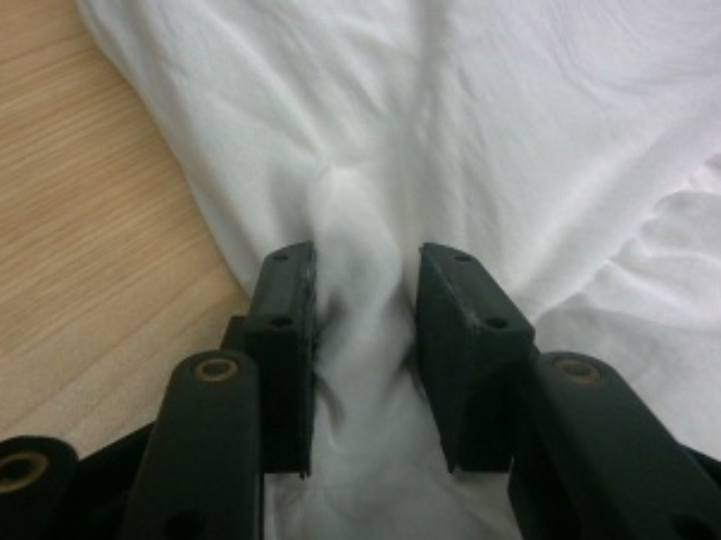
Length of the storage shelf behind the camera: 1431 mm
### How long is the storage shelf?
1431 mm

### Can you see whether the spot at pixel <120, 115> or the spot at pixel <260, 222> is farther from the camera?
the spot at pixel <120, 115>

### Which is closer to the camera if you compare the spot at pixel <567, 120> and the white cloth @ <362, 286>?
the white cloth @ <362, 286>

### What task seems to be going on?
The gripper seems to be grasping or handling a piece of fabric.

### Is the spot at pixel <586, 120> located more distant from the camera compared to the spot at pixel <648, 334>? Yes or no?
yes

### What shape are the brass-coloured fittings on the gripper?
They are round and ring-shaped.

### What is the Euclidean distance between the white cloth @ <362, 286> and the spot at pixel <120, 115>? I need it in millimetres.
89 mm

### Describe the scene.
A dark two-fingered gripper is positioned over a rumpled white cloth, with a fold of the fabric between its fingers. The cloth lies on a light wood-grain surface, which shows on the left.

